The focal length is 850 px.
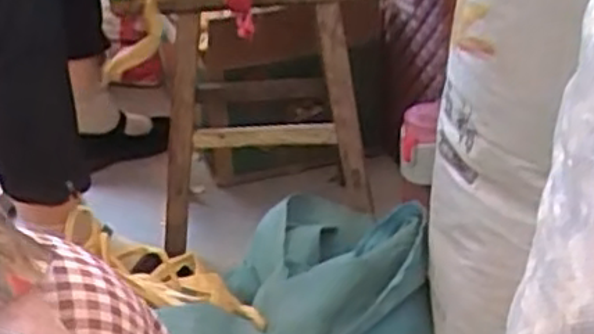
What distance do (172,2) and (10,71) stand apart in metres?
0.228

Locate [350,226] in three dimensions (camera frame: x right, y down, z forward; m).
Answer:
(0.062, 0.070, 0.996)

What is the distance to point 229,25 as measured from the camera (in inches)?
43.48

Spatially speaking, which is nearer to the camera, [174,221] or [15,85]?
[15,85]

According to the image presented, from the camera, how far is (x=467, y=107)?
2.467 ft

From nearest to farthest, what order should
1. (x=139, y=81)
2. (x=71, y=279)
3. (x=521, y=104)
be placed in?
(x=71, y=279) < (x=521, y=104) < (x=139, y=81)

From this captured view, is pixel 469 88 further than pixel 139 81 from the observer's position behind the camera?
No

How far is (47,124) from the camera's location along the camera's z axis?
875mm

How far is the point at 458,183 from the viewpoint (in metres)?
0.787

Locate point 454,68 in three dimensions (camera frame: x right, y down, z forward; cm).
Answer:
(13.7, -8.6, 76.6)

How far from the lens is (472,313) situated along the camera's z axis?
2.571ft

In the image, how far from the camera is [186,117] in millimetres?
1033

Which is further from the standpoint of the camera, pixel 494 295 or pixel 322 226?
pixel 322 226

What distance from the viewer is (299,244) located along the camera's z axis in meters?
0.963

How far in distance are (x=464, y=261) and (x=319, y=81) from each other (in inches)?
17.07

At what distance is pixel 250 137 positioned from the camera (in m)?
1.069

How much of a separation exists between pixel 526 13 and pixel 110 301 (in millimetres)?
428

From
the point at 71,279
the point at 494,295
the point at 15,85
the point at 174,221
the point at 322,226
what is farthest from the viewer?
the point at 174,221

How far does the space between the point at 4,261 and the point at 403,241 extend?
0.700m

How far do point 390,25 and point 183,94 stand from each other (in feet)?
1.228

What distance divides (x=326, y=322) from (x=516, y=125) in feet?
0.900

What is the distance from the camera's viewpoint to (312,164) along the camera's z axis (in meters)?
1.291

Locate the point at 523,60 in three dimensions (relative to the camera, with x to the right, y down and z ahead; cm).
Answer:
(16.8, -7.9, 65.4)
